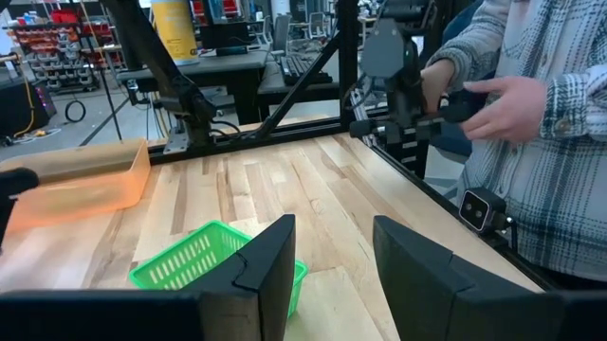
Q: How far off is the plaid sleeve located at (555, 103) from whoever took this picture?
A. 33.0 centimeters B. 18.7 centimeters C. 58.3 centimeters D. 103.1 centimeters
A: A
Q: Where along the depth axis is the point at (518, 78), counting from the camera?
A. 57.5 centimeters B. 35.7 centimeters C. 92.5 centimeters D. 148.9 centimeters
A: B
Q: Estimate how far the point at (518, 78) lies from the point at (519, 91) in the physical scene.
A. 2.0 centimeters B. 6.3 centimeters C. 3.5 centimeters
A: A
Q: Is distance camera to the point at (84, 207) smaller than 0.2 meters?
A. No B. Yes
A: A
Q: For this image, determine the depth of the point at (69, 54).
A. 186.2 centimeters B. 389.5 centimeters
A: B
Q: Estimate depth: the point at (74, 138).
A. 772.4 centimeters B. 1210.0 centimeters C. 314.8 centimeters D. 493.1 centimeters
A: C
